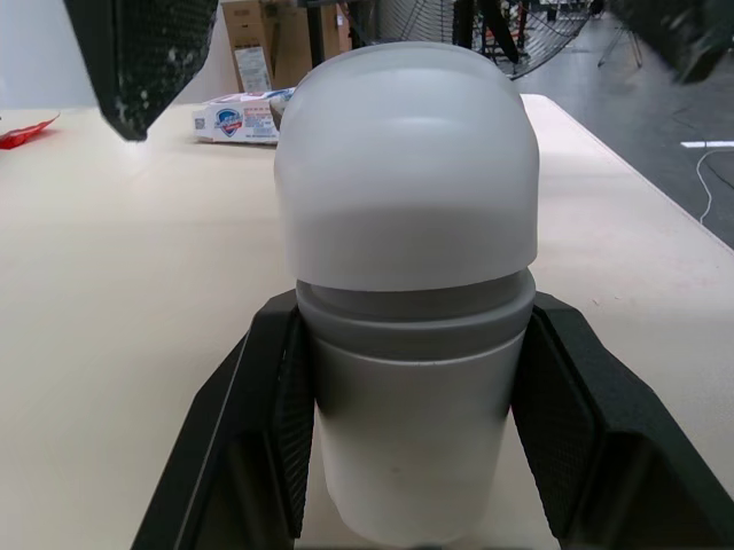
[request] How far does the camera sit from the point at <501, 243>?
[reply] roughly 0.065 m
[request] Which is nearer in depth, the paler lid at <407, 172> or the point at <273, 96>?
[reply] the paler lid at <407, 172>
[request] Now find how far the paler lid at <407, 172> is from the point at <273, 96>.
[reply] roughly 0.377 m
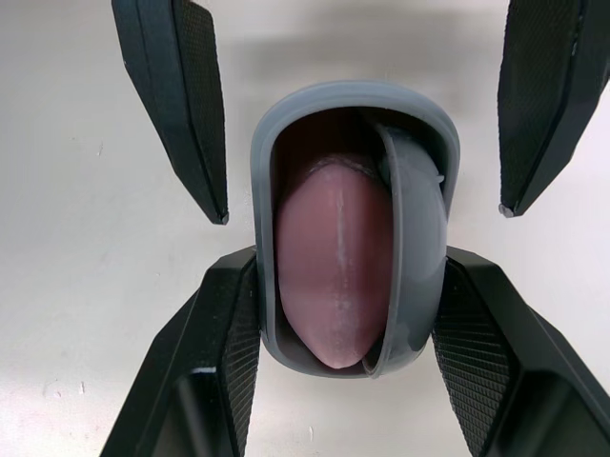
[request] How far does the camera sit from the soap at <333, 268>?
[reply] roughly 0.068 m
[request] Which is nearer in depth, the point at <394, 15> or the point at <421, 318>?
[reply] the point at <421, 318>
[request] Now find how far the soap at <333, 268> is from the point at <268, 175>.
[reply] roughly 0.022 m
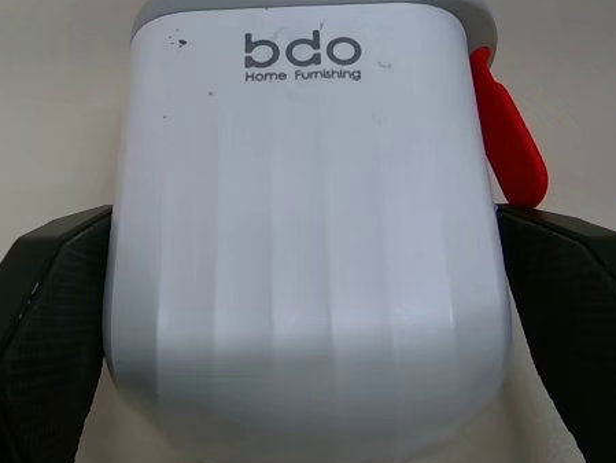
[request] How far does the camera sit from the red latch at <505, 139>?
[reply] roughly 0.098 m
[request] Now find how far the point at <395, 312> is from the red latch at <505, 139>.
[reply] roughly 0.045 m
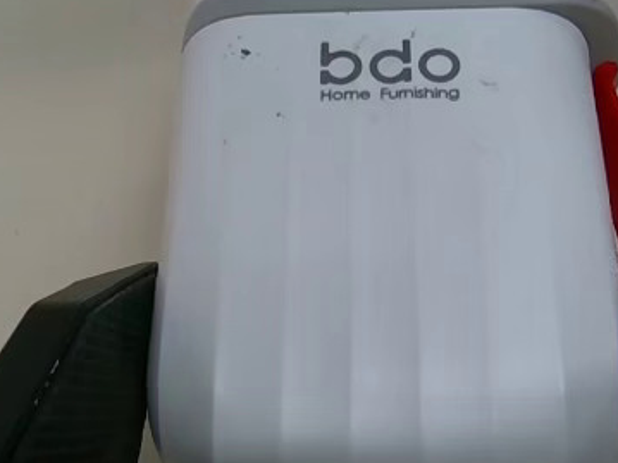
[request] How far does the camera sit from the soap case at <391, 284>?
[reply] roughly 0.077 m
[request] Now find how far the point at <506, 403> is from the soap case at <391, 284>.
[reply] roughly 0.018 m
